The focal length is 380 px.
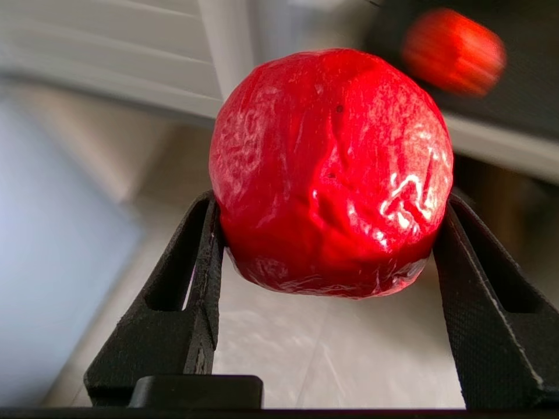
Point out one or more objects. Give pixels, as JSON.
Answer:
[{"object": "orange-red ribbed fruit", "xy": [452, 51]}]

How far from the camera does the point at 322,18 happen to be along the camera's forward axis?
52.6cm

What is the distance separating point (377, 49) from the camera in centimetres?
49.3

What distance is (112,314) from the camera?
1198mm

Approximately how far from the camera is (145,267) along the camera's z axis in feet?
4.303
